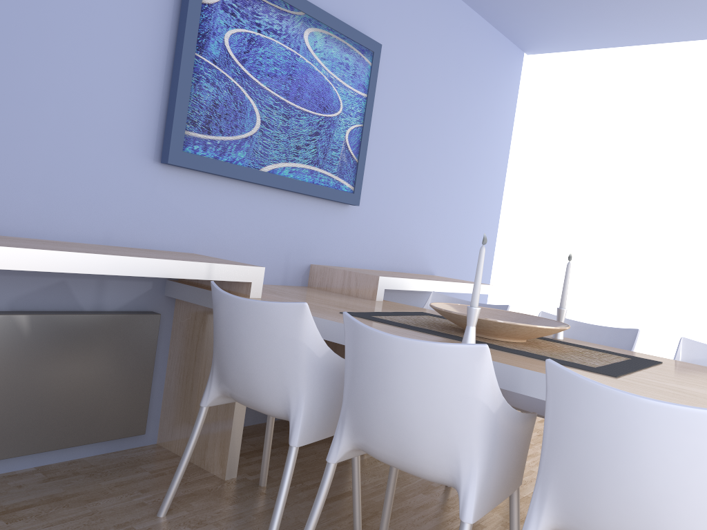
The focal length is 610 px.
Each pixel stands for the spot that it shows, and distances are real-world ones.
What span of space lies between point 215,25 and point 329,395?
1.61 metres

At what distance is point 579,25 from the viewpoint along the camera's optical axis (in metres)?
4.23

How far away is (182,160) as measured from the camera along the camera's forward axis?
2491 millimetres

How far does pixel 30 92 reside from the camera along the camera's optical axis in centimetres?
208

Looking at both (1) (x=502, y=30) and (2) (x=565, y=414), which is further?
(1) (x=502, y=30)

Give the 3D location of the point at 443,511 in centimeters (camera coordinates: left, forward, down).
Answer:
(-35, 237, 96)

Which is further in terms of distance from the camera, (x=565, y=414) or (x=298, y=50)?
(x=298, y=50)

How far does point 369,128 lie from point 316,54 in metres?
0.55

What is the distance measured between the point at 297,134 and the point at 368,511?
1.74 meters

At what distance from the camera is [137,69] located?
93.1 inches

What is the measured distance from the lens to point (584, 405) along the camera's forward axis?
123 centimetres

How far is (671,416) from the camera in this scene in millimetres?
1117

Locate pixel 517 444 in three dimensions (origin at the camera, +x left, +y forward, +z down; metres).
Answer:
(-0.43, 1.61, 0.47)

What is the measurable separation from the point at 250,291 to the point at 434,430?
1.10m

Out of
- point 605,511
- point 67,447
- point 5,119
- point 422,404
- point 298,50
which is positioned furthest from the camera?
point 298,50

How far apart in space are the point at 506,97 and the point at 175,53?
305 centimetres

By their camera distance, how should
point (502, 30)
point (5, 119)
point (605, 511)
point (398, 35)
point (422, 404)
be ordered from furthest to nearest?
point (502, 30) > point (398, 35) > point (5, 119) > point (422, 404) > point (605, 511)

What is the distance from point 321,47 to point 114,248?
1.46m

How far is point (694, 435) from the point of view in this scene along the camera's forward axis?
3.62ft

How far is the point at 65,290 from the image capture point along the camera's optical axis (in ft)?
7.40

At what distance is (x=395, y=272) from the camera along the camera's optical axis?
3846mm

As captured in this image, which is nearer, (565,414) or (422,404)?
(565,414)

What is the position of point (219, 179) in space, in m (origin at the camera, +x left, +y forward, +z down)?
(0.60, 2.73, -0.38)
